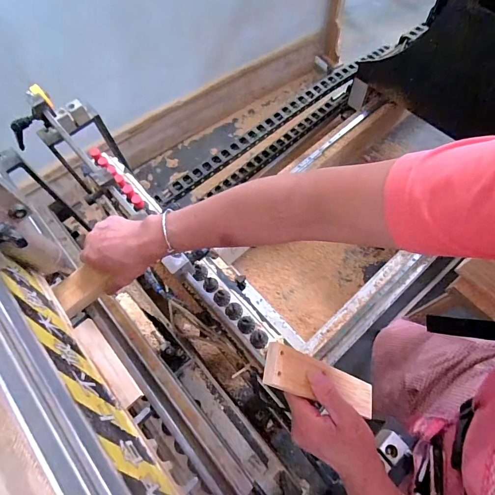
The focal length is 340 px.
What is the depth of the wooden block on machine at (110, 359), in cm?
43.9
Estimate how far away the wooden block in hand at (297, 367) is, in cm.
38.7
